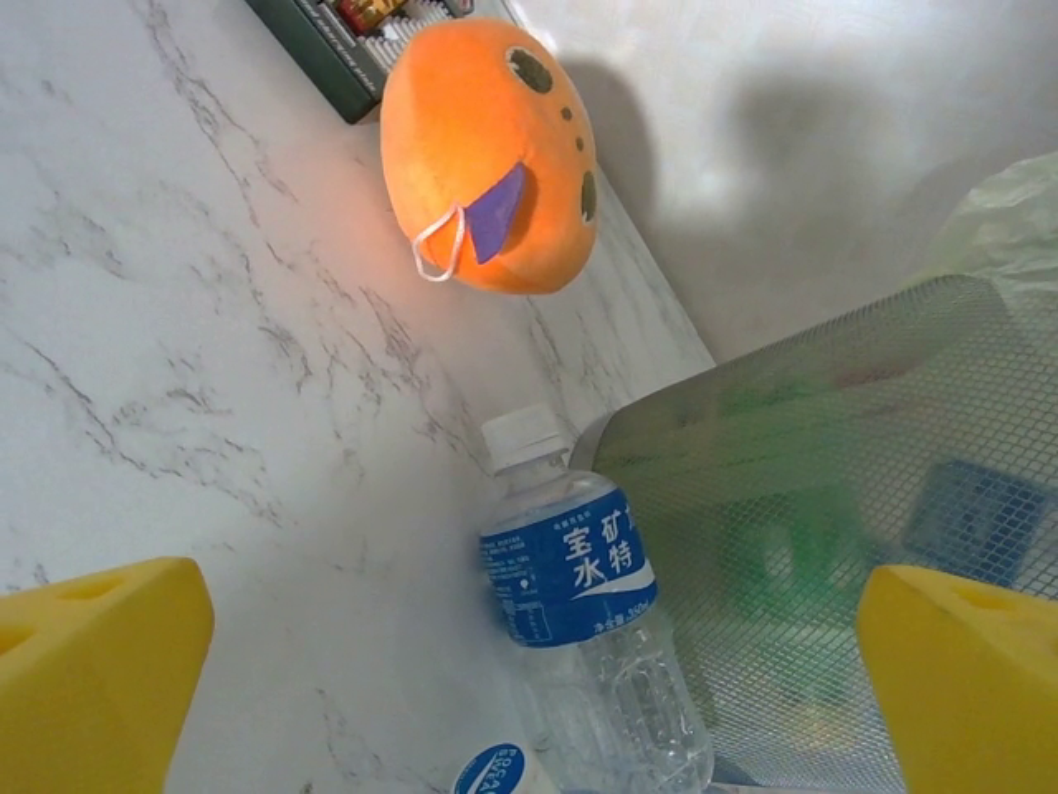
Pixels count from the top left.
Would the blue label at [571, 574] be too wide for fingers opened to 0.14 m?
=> No.
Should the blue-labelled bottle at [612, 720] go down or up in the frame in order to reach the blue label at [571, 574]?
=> Up.
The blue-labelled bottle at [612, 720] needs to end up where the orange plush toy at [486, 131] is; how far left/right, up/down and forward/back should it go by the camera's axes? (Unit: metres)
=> Left 0.046 m; up 0.217 m; back 0.000 m.
